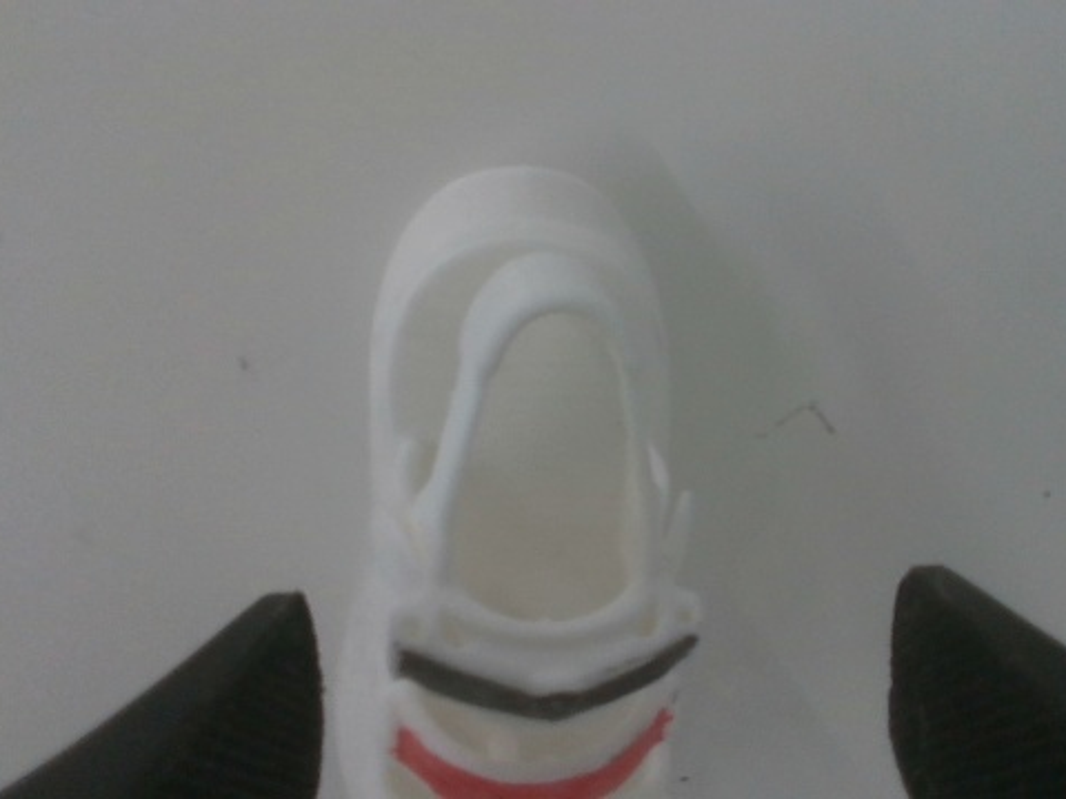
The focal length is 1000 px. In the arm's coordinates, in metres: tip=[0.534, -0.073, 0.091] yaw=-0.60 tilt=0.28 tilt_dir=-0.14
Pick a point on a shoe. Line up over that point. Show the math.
Shoe: at (534, 533)
Going straight down, the gripper lands at: (550, 542)
Offset right in the picture ~ -0.002 m
Offset up in the picture ~ -0.001 m
Picture right, in the arm's axes = (cos(yaw), sin(yaw)) = (cos(-0.60), sin(-0.60)) = (0.825, -0.565)
Picture up, in the arm's axes = (-sin(yaw), cos(yaw)) = (0.565, 0.825)
Move = offset right * picture right + offset up * picture up = -0.002 * (0.825, -0.565) + (-0.001) * (0.565, 0.825) = (-0.002, 0.000) m
Goal = tip + move = (0.534, -0.073) + (-0.002, 0.000) = (0.532, -0.073) m
Length of the move = sqrt((-0.002)**2 + 0.000**2) = 0.002 m
Lined up before the move (within 0.02 m)? 0.002 < 0.02, so yes
